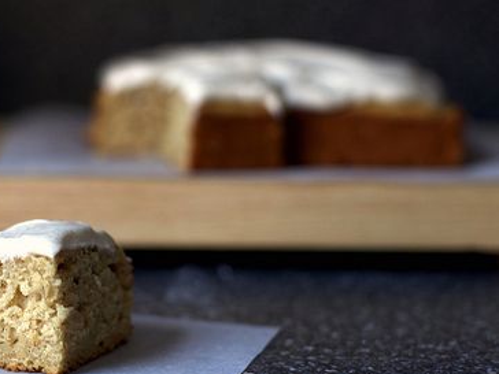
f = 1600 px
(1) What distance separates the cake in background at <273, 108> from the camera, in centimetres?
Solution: It's 82.3 centimetres away.
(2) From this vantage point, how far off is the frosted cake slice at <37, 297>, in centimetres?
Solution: 63.4 centimetres, roughly.
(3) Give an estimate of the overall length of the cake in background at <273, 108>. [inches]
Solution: 7.6 inches end to end.
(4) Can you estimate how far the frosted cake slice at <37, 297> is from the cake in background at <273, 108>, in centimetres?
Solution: approx 23.3 centimetres
